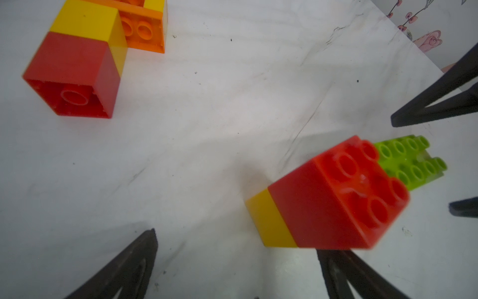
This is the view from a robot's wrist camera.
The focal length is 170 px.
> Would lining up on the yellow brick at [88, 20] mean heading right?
no
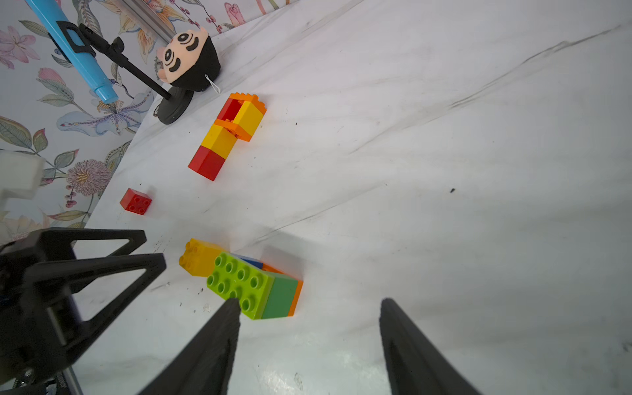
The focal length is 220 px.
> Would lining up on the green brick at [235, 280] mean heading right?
no
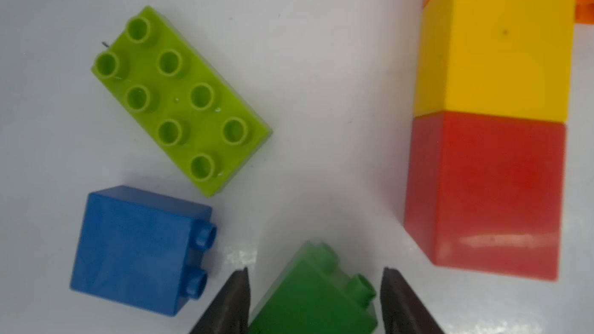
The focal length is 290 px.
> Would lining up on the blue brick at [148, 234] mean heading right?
no
